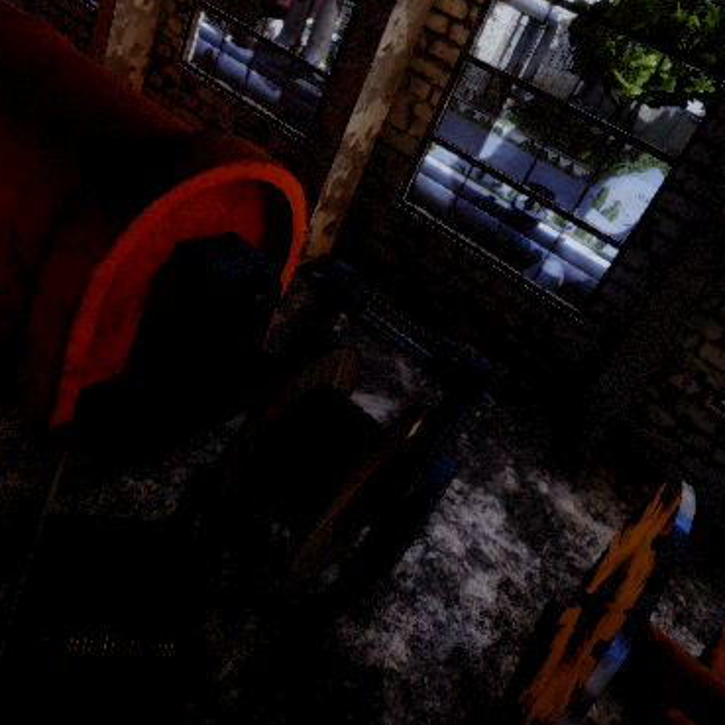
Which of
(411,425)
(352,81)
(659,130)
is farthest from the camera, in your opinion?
(659,130)

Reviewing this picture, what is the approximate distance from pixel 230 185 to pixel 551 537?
4525 millimetres

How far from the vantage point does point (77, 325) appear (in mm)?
4539

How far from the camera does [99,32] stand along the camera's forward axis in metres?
9.19

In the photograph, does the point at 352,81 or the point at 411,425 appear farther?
the point at 352,81

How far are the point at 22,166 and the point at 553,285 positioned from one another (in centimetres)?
771

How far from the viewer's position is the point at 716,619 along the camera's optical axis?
6.39m

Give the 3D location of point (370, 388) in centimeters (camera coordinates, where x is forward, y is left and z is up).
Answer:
(715, -11, -23)

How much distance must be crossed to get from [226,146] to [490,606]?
4292mm

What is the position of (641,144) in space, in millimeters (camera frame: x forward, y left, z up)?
(6384, -3039, 2379)

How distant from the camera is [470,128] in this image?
79.6ft

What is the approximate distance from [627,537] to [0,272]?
5.24 m

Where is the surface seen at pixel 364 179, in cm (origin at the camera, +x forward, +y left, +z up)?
(837, -4, 255)

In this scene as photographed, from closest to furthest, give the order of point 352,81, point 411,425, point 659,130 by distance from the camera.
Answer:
point 411,425 → point 352,81 → point 659,130

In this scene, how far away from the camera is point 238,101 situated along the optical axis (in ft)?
30.1

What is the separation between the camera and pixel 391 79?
745 cm

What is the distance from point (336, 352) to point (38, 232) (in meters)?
2.46

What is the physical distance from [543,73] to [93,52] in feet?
110

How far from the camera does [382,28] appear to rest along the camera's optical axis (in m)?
6.71

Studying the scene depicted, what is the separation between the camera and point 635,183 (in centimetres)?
2919

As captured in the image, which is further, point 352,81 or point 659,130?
point 659,130

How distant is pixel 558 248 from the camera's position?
11427 mm
